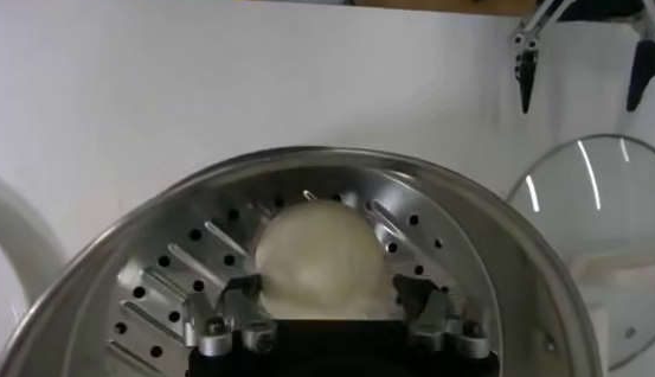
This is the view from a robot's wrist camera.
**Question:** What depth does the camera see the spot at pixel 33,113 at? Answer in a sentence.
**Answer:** It's about 32.1 cm away.

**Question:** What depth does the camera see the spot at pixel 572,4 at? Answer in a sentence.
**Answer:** It's about 36.4 cm away.

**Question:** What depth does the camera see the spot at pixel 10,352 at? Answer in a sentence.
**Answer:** It's about 15.5 cm away.

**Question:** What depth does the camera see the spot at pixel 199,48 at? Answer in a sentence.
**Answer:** It's about 35.0 cm away.

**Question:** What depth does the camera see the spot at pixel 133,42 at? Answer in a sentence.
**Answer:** It's about 33.6 cm away.

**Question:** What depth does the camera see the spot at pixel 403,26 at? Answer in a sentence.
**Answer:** It's about 39.4 cm away.

